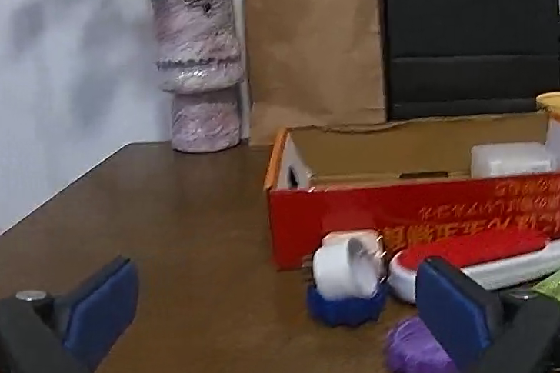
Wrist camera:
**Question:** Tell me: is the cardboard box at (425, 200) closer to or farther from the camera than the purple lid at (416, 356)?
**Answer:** farther

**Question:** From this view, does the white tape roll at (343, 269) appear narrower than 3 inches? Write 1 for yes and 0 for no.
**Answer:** 1

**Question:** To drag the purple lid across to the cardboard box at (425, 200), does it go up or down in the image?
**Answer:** up

